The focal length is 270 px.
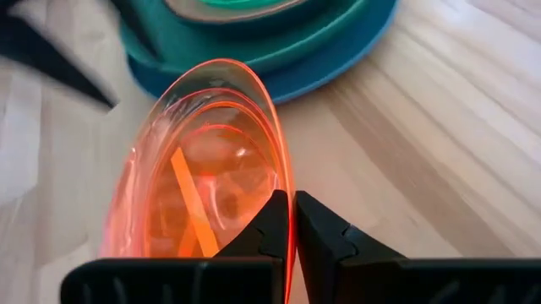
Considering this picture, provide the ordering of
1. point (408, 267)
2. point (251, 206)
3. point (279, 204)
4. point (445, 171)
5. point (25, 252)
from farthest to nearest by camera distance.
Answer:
point (25, 252), point (445, 171), point (251, 206), point (279, 204), point (408, 267)

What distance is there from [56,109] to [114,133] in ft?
0.315

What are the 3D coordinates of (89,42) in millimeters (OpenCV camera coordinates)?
(-220, -136, 333)

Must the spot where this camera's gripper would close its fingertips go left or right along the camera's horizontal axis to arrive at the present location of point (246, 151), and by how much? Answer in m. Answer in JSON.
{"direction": "left", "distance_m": 0.021}

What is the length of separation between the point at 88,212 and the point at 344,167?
0.639 feet

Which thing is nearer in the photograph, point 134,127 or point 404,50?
point 404,50

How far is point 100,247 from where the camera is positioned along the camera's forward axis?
0.193 metres

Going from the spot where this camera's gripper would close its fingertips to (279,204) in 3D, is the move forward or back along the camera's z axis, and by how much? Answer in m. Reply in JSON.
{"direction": "back", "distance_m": 0.019}

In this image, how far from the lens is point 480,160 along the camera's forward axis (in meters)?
0.161

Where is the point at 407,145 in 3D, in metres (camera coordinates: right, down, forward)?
(0.089, -0.005, 0.175)

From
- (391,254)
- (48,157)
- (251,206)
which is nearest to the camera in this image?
(391,254)

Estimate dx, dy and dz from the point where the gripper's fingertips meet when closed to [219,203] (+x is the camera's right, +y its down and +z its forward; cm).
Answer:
(-3.4, 0.6, 2.4)

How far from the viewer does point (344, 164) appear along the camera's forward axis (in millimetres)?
179

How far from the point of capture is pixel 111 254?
172 millimetres

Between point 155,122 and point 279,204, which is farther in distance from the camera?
point 155,122

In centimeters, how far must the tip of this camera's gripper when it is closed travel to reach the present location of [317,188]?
7.0

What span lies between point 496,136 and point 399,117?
0.056 m

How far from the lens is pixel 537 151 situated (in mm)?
156

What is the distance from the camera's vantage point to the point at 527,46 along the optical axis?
0.189 m

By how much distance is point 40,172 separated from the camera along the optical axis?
24.3 centimetres

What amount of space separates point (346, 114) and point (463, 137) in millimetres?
74

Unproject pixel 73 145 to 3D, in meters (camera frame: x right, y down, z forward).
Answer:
(-0.181, -0.007, 0.251)

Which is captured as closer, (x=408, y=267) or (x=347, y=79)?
(x=408, y=267)

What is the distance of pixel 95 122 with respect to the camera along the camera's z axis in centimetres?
25.9

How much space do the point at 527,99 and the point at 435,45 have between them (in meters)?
0.070

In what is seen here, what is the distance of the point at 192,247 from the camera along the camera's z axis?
5.15 inches

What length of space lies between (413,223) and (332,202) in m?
0.046
